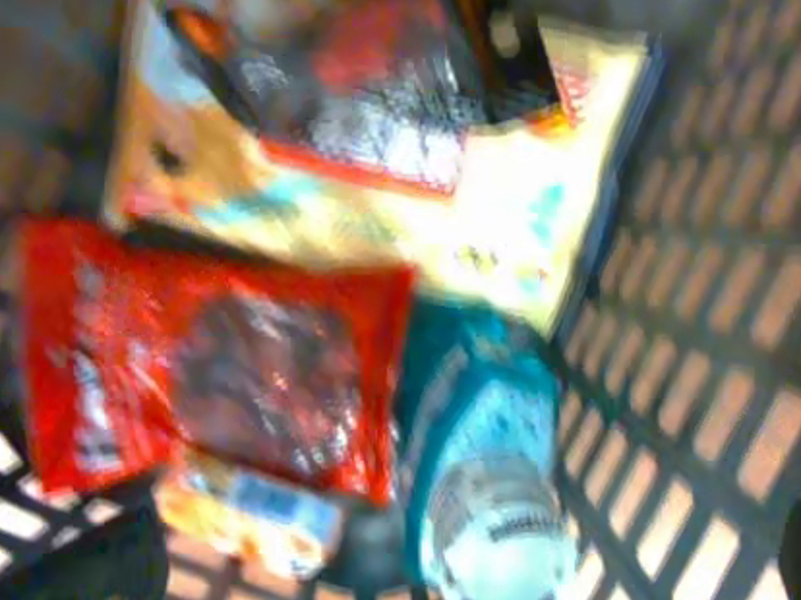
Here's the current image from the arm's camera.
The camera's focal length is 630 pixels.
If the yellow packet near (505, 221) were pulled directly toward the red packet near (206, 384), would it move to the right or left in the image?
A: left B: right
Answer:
A
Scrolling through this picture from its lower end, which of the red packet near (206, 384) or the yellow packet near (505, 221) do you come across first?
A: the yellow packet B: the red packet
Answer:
B
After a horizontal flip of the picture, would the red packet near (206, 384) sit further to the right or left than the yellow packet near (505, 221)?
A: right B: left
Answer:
A
